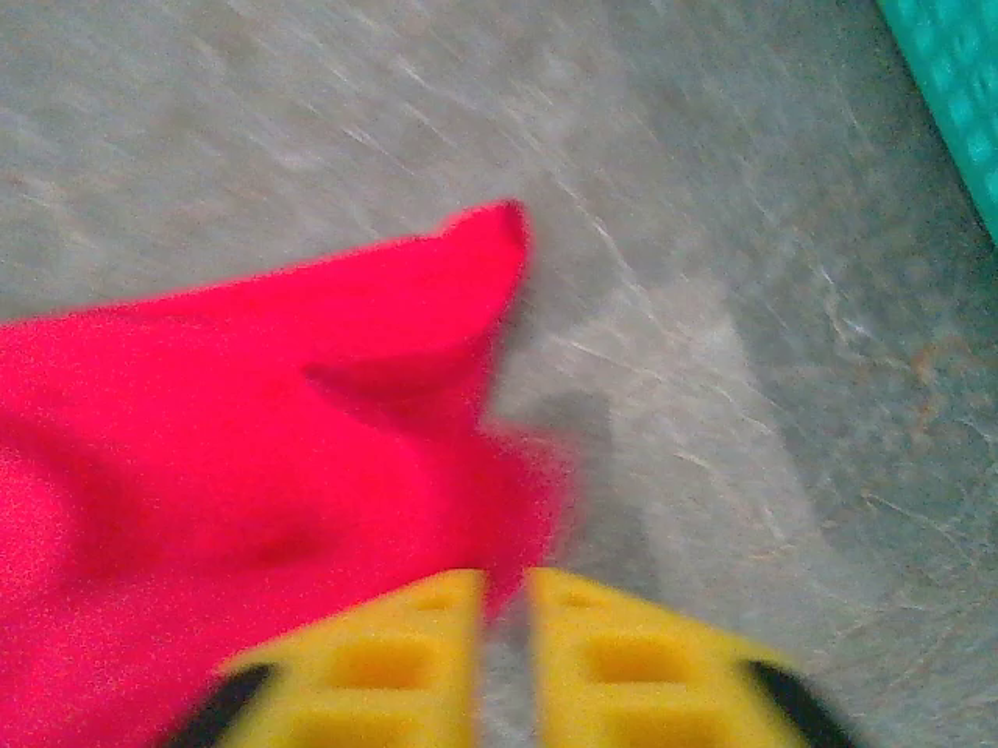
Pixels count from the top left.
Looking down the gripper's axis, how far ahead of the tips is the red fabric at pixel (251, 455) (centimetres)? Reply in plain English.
Only counting the approach direction, the red fabric at pixel (251, 455) is forward of the fingertip plane by 6.8cm.
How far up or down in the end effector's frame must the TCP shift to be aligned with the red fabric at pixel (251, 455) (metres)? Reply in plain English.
The up/down move of the end effector in its own frame that lines it up with the red fabric at pixel (251, 455) is 0.020m down.
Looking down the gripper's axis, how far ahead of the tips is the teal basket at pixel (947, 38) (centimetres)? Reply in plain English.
Only counting the approach direction, the teal basket at pixel (947, 38) is forward of the fingertip plane by 9.6cm.
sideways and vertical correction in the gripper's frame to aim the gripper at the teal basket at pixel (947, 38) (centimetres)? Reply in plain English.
The alignment correction needed for the teal basket at pixel (947, 38) in the tool frame is 10.5cm right and 8.0cm up.
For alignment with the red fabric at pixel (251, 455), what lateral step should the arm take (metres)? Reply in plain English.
The left-right offset of the red fabric at pixel (251, 455) with respect to the end effector is 0.069m left.
